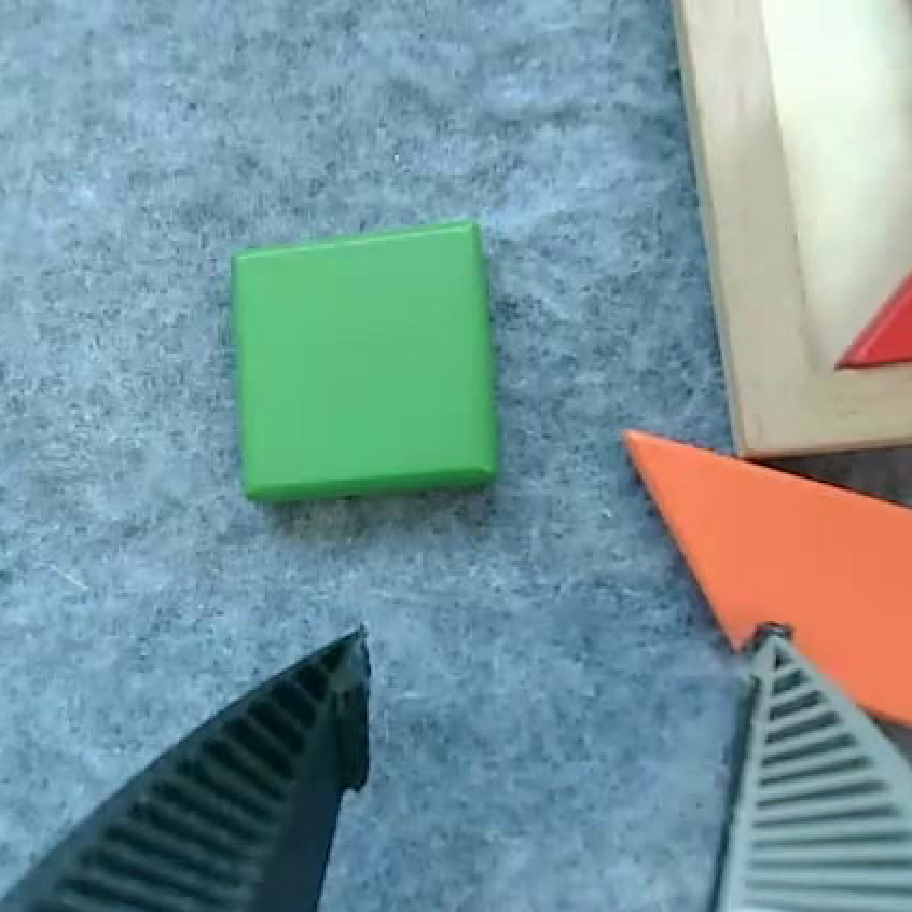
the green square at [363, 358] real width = 3 cm
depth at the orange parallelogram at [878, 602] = 12 cm
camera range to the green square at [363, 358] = 13 cm
